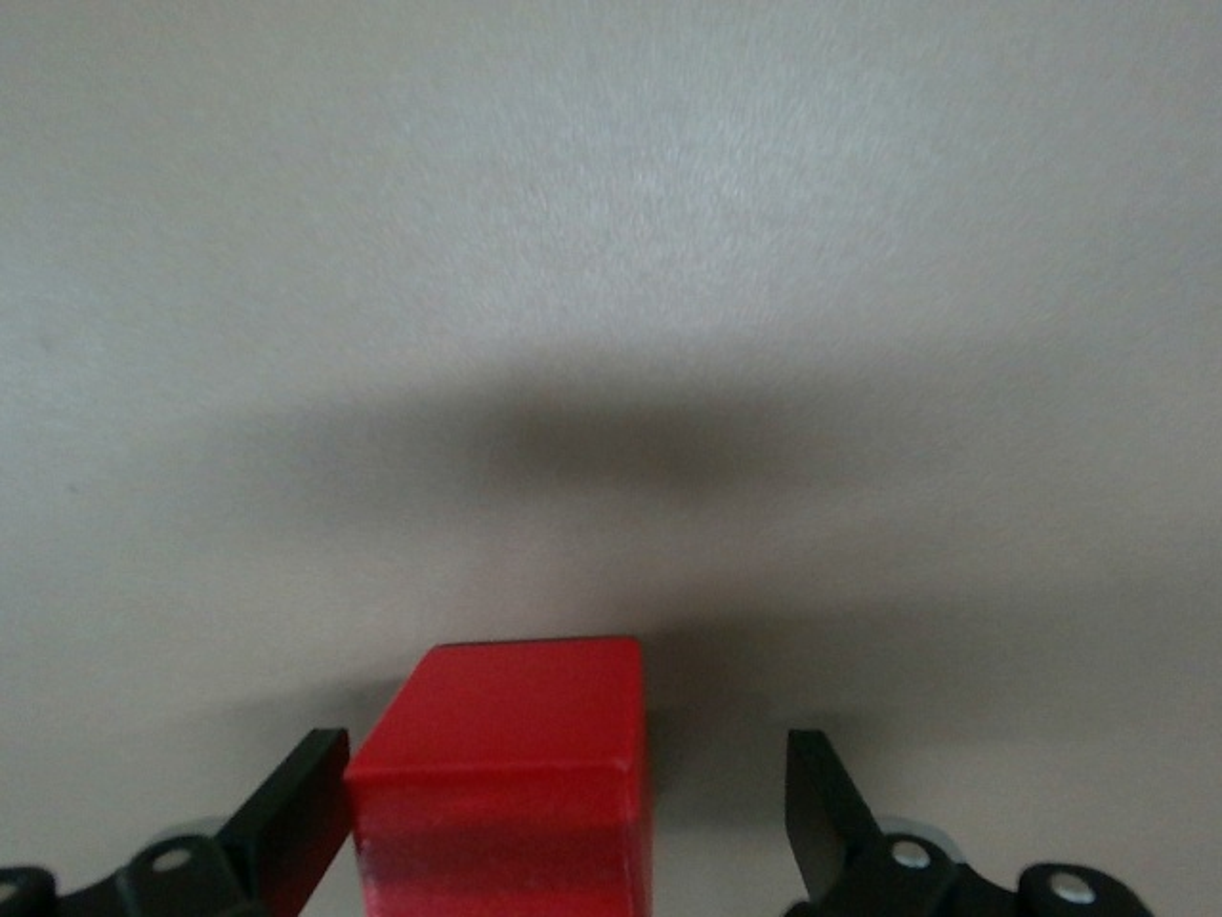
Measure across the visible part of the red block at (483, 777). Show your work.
Physical span ≈ 5.1 cm
Edges: (346, 777), (644, 777)
Span in the image = 644 - 346 = 298 px
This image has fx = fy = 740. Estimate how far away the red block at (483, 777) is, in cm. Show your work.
Distance from the camera = focal length × physical span / span in the image = 740 × 5.1 / 298 = 12.7 cm
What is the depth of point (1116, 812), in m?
0.17
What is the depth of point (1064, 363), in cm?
15.1
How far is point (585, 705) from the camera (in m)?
0.14
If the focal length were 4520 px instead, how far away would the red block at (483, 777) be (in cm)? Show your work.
Distance from the camera = focal length × physical span / span in the image = 4520 × 5.1 / 298 = 77.4 cm
